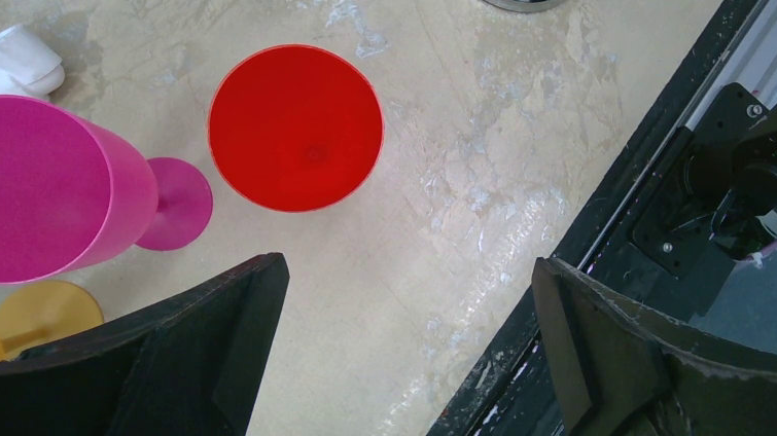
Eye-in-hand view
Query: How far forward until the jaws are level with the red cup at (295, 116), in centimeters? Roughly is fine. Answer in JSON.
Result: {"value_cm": 14}
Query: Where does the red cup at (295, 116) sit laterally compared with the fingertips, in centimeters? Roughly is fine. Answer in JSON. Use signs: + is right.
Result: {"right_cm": -8}
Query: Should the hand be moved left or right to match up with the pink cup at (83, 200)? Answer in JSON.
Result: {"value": "left"}
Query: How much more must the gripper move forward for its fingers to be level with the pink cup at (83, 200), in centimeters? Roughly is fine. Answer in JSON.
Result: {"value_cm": 10}
